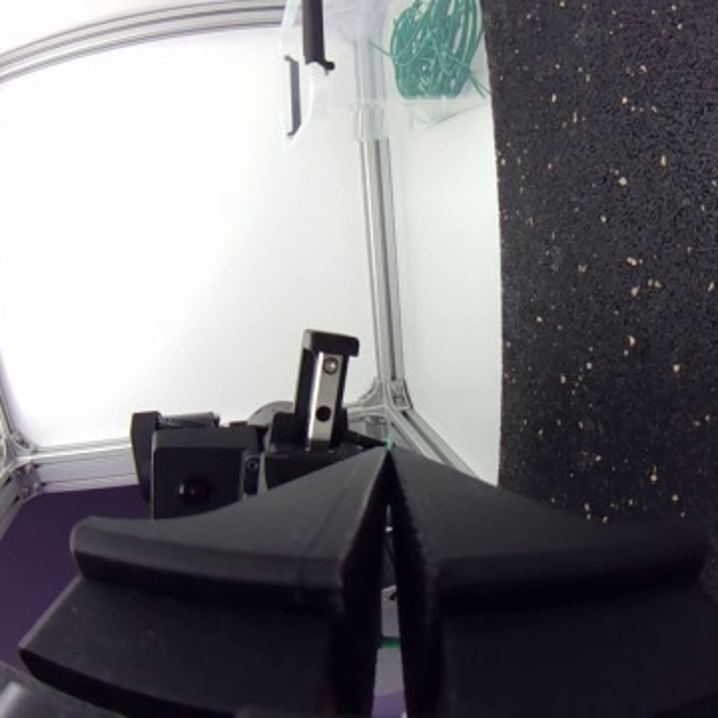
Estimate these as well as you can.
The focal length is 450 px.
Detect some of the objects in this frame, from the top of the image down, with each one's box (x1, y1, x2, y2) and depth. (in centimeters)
green string bundle: [387, 0, 487, 100], 35.1 cm
clear plastic container: [281, 0, 489, 142], 33.9 cm

